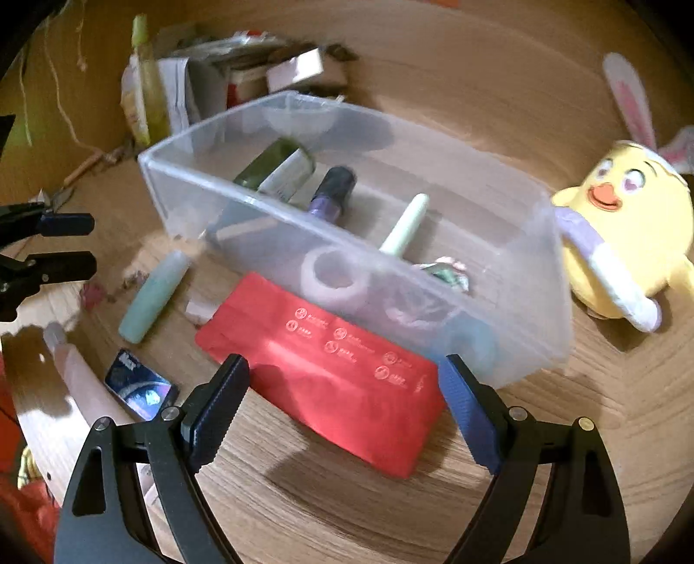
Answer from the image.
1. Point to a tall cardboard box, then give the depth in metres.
Not in frame.
2. I want to know how far the purple bottle is from the camera. Measure in metres. Leave out the unit.
0.190
3. Is a red packet visible?
Yes.
4. Distance of the surface at (394, 455) relative to the green bottle seen at (278, 167) in metres? Leave out the unit.
0.183
5. How far does the surface at (430, 221) lie from the point of view of this shot in metres? Leave out the unit.
0.228
